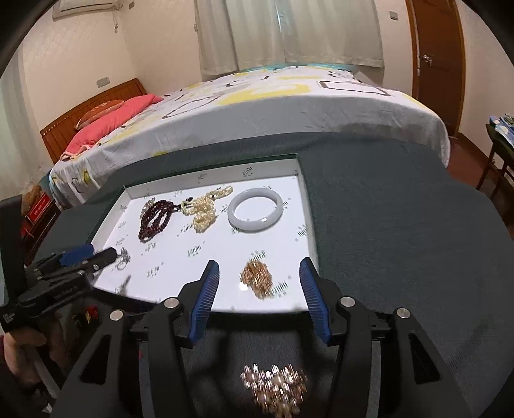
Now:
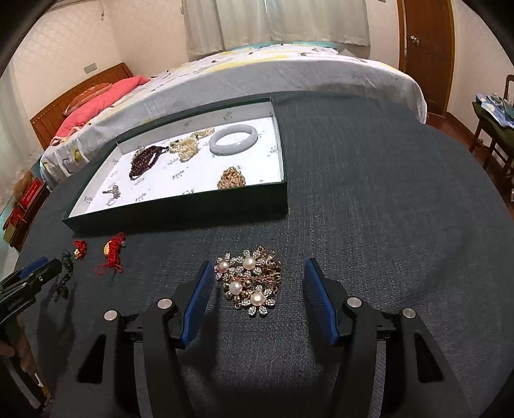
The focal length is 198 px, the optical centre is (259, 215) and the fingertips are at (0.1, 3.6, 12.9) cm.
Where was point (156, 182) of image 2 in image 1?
[169, 255]
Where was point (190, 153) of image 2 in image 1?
[205, 223]
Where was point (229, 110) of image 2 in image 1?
[249, 166]
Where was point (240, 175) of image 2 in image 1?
[266, 274]
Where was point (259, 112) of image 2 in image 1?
[283, 169]
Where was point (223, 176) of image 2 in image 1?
[247, 269]
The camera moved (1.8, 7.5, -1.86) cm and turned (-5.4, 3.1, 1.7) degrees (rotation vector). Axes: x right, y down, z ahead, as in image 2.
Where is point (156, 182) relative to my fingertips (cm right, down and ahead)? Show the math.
Same point in image 1: (169, 255)
Lens distortion: too large to triangulate
Depth by eye ≈ 23.4 cm
Right of the camera ≈ -13.7 cm
Down from the camera ≈ -4.4 cm
From the fingertips = (right, down, depth) - fingertips = (-13.7, -4.4, 23.4) - (0.1, 3.6, 12.9) = (-13.8, -8.0, 10.5) cm
Between the fingers? no
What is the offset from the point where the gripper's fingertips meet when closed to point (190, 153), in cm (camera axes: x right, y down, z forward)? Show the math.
Same point in image 1: (205, 223)
Lens distortion: too large to triangulate
Depth by eye ≈ 25.0 cm
Right of the camera ≈ -9.6 cm
Down from the camera ≈ -8.5 cm
From the fingertips = (right, down, depth) - fingertips = (-9.6, -8.5, 25.0) - (0.1, 3.6, 12.9) = (-9.7, -12.1, 12.1) cm
Between the fingers? no
